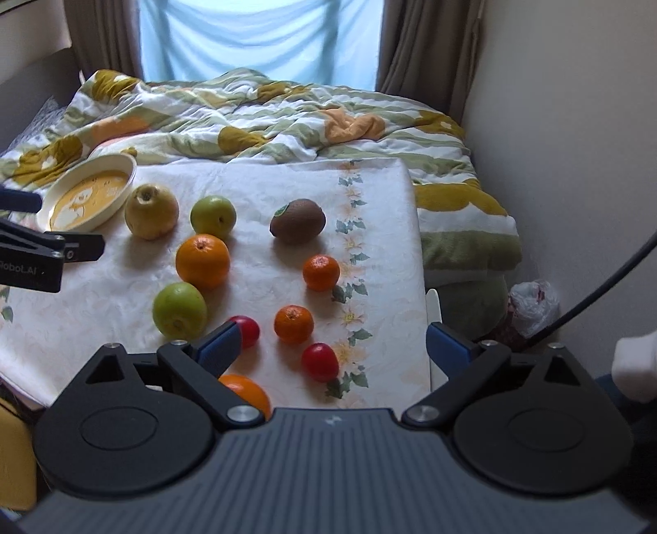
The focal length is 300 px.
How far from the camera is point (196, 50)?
1246 millimetres

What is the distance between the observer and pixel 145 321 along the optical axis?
0.860 feet

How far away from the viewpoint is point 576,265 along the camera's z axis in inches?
21.13

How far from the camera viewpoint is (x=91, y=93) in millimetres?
834

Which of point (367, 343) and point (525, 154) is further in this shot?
point (525, 154)

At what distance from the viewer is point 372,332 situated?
0.900ft

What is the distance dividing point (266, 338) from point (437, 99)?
4.626 feet

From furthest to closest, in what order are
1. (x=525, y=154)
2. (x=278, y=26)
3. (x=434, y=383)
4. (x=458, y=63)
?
(x=278, y=26)
(x=458, y=63)
(x=525, y=154)
(x=434, y=383)

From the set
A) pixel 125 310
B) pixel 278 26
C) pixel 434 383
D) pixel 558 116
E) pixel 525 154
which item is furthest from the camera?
pixel 278 26

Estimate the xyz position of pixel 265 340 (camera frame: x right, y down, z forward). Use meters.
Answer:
(-0.060, 0.080, 0.267)

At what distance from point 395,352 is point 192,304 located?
0.182 meters

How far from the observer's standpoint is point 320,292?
0.307m

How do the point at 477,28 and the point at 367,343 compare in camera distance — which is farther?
the point at 477,28

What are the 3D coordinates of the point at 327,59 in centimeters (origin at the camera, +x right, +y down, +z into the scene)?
(-2.0, -97.1, 132.3)

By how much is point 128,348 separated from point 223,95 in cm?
105.6

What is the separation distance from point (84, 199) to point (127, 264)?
19.4 cm

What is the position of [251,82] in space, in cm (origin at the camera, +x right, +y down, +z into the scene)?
(-33.3, -71.0, 110.8)

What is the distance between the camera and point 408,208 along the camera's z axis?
383 mm

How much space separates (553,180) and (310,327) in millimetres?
747

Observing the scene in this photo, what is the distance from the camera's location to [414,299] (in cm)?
29.3

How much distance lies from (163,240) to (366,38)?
1.430 metres

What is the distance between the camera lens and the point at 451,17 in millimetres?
955

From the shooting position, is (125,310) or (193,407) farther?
(125,310)
